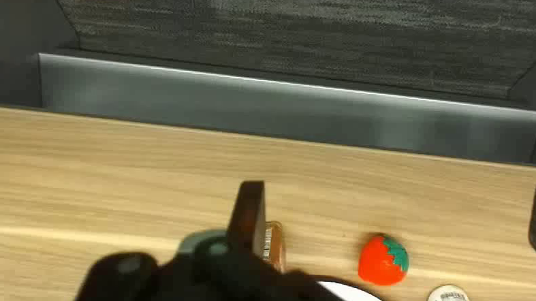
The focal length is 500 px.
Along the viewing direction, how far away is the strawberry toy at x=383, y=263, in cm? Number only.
46.1
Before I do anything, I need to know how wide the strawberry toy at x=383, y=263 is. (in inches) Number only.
1.8
